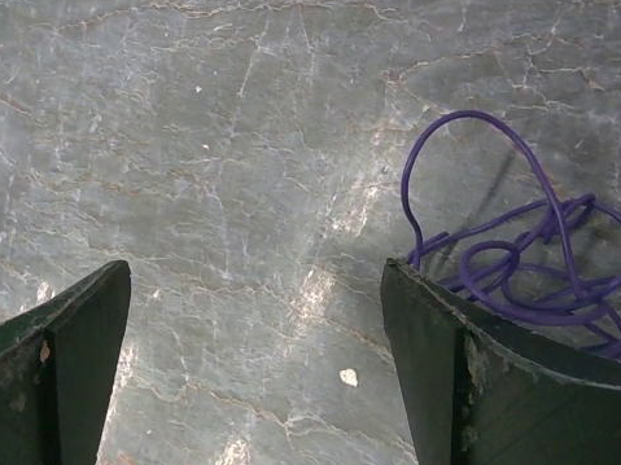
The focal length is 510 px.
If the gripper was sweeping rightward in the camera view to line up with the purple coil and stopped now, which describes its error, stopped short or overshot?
Stopped short.
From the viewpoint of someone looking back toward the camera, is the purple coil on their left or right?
Left.
